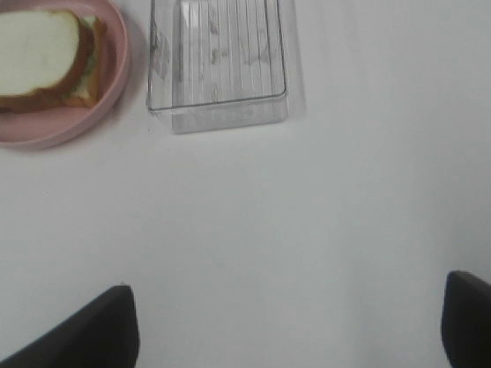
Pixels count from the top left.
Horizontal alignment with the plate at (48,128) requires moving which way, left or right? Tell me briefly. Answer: With respect to the fingers, the plate at (48,128) is located on the left.
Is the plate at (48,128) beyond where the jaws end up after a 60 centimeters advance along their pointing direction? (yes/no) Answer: no
